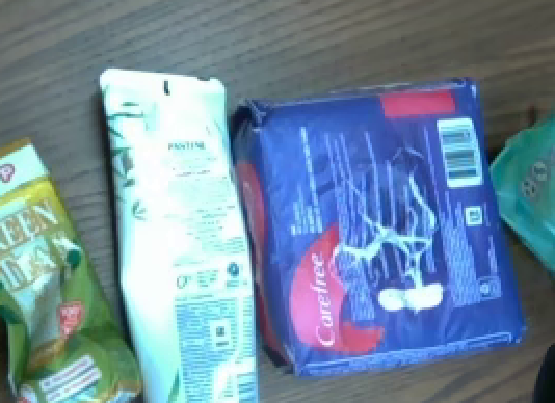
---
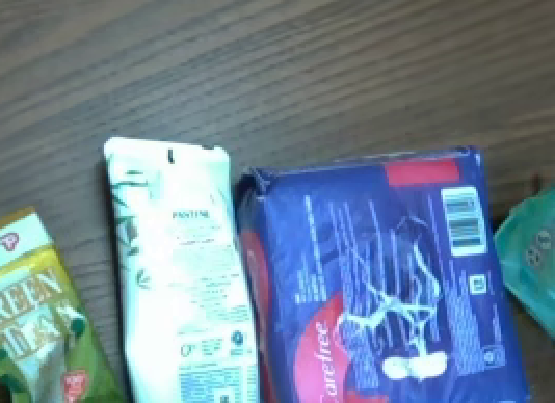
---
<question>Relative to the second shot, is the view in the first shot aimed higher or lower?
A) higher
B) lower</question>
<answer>B</answer>
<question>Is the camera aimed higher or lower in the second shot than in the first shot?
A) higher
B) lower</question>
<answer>A</answer>
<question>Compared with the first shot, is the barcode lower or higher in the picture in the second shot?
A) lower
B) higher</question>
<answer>A</answer>
